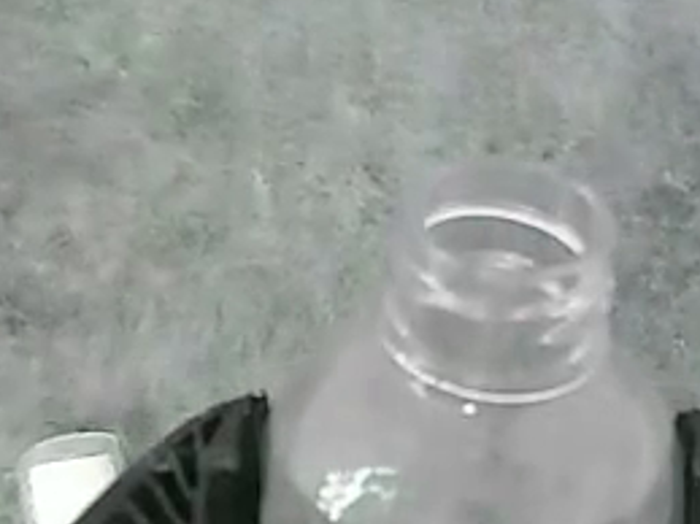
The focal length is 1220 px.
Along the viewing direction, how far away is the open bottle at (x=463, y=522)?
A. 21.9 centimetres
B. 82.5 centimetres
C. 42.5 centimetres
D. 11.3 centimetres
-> D
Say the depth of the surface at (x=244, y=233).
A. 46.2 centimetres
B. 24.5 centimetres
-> B
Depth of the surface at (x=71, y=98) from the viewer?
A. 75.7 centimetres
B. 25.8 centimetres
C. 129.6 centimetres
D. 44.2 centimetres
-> B
